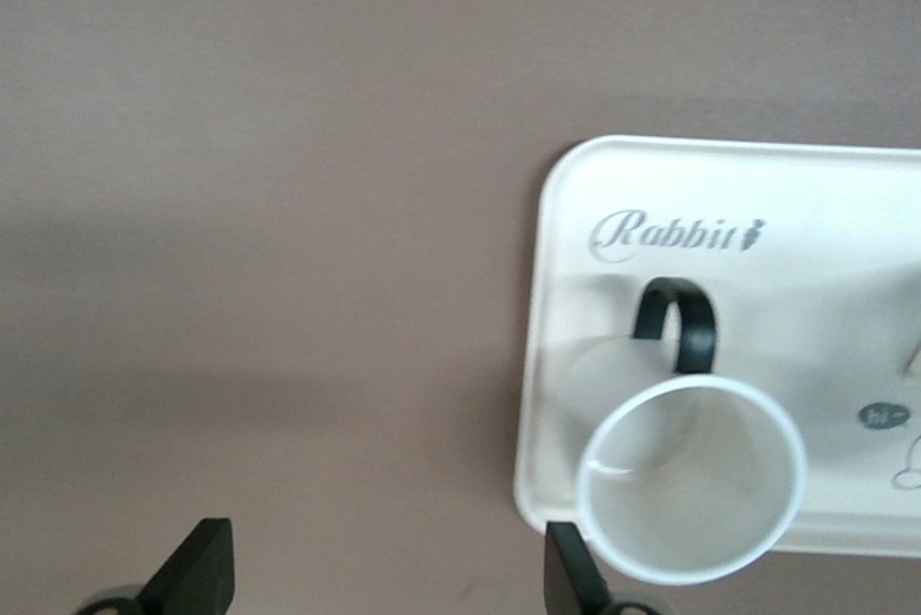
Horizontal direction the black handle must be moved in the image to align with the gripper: left.
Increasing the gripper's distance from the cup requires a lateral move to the left.
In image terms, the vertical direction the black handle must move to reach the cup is down.
